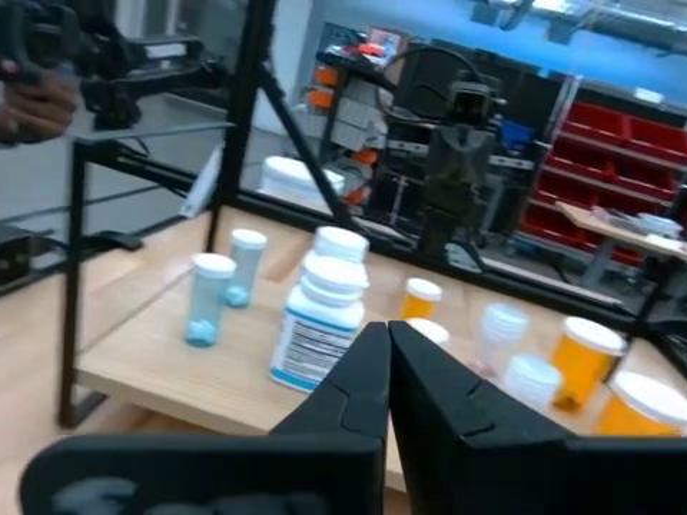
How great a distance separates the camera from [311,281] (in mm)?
281

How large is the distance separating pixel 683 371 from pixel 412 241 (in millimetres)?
417

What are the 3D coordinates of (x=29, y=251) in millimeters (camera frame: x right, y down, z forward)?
(-277, -6, 403)

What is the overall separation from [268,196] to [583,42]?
4.030 metres

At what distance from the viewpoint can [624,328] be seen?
719 millimetres

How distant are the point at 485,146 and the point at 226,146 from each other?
41.2 cm

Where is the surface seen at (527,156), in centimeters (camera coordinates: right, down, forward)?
(23.4, -12.9, 59.1)

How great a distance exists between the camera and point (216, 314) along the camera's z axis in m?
0.320

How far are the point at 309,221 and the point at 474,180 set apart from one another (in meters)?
0.306

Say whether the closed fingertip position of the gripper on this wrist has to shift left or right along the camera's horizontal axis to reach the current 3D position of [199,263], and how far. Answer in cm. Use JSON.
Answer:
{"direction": "left", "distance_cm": 10.4}

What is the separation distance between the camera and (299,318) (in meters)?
0.284

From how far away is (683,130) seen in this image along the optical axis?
377.4 cm

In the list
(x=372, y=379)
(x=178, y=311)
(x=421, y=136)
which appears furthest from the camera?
(x=421, y=136)

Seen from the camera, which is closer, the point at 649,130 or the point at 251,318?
the point at 251,318

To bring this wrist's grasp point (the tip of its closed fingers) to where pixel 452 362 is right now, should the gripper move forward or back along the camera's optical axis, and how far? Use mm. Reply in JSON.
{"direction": "back", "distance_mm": 27}

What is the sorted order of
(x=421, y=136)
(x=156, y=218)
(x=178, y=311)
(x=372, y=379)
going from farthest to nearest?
1. (x=156, y=218)
2. (x=421, y=136)
3. (x=178, y=311)
4. (x=372, y=379)

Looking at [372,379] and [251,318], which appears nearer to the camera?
[372,379]

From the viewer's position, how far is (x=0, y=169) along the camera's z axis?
2.665 m

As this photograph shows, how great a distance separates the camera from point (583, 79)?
12.764ft

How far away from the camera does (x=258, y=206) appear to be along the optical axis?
0.760 meters

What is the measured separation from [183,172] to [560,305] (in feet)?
2.176

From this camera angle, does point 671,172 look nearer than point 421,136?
No

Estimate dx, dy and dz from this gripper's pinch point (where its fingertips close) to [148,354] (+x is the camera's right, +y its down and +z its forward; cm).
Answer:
(-13.8, 4.4, 19.1)

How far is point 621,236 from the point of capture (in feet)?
8.971

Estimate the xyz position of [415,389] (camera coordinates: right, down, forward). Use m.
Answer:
(0.012, 0.022, 0.077)

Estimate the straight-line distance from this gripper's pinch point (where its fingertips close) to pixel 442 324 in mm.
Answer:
475

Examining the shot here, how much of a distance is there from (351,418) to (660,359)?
0.750m
